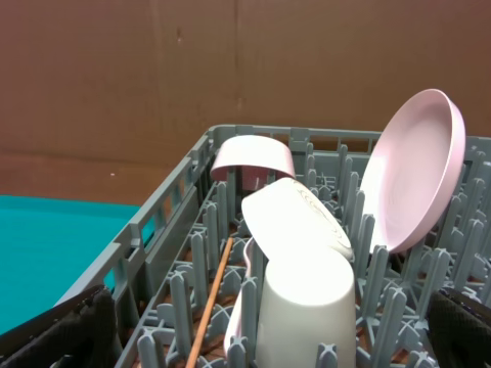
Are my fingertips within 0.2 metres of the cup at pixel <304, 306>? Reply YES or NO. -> YES.
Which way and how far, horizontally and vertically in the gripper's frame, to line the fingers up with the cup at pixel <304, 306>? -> 0.019 metres to the right, then 0.075 metres down.
